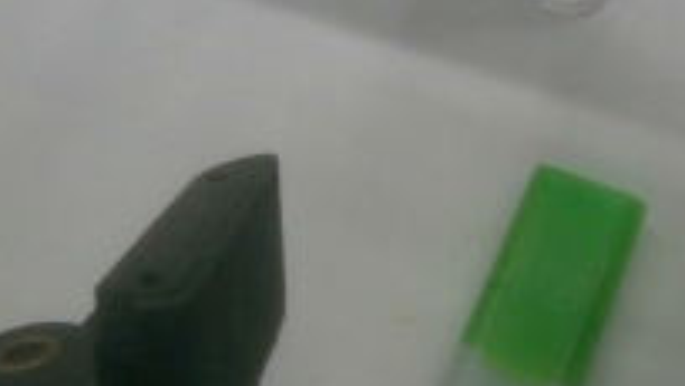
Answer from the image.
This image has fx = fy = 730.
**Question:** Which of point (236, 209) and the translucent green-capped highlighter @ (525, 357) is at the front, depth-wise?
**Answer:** Point (236, 209)

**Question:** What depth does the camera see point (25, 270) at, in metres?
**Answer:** About 0.184 m

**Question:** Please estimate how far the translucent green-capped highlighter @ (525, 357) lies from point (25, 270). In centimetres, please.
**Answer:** About 12.0 cm

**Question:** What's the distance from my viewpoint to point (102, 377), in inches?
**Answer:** About 2.8 in

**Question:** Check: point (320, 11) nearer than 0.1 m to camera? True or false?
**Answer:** False

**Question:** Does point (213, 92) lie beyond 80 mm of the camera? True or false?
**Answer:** True

